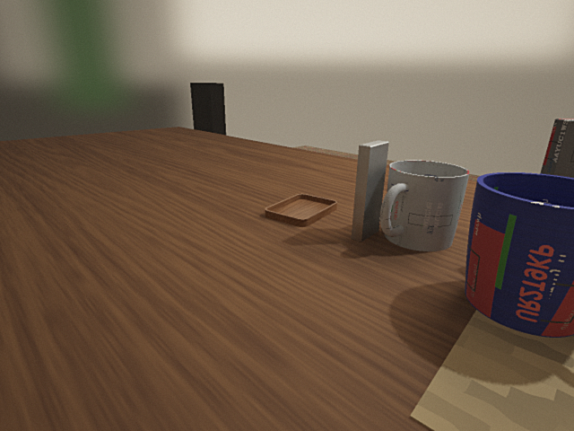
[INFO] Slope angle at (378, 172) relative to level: 90°
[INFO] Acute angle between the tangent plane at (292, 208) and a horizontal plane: 1°
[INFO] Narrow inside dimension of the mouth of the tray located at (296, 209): 6.2 cm
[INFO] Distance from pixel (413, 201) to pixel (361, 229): 6.2 cm
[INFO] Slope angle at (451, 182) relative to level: 90°
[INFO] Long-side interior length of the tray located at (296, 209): 8.9 cm
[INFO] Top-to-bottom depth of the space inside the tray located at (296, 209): 0.8 cm
